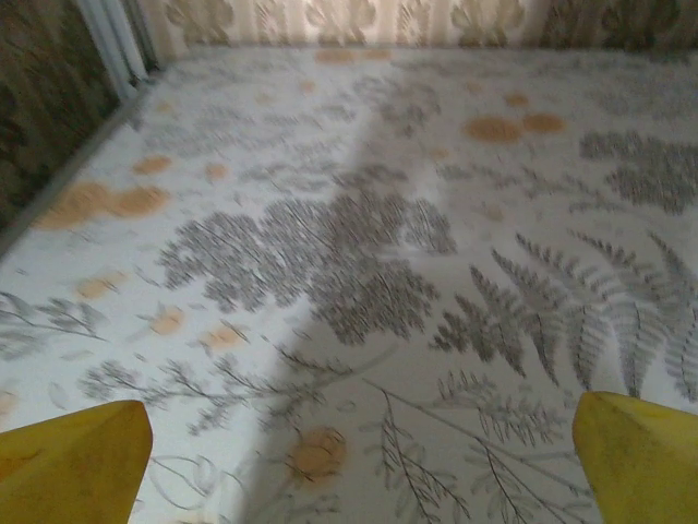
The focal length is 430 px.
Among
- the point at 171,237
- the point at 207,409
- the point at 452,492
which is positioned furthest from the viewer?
the point at 171,237

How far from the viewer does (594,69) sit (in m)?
0.376

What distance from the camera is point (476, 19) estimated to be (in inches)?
16.08

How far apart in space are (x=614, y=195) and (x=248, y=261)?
0.713 feet

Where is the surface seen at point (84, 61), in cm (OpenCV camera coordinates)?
(-25.2, -18.9, 39.5)

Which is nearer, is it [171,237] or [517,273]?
[517,273]

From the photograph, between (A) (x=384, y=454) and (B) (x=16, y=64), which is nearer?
(A) (x=384, y=454)

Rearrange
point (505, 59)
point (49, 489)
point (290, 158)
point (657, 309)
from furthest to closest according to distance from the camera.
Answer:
point (505, 59), point (290, 158), point (657, 309), point (49, 489)

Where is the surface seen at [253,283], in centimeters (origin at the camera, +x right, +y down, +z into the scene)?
(-4.9, 1.0, 21.0)

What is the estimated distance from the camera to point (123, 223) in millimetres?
243

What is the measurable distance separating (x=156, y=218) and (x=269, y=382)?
13.0 cm

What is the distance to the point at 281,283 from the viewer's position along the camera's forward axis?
0.210 metres

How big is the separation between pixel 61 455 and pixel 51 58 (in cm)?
41.2

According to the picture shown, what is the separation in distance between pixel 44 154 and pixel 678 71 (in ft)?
1.802

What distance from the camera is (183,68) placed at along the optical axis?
0.391m

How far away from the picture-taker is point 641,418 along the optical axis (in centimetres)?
7.5

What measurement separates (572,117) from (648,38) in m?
0.186

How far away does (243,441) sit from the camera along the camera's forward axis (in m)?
0.157

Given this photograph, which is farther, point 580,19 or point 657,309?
point 580,19

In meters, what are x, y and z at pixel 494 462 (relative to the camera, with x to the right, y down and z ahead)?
(0.051, 0.071, 0.151)

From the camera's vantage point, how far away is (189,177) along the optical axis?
273 millimetres

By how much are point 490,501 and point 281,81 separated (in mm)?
345

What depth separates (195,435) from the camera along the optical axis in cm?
15.9
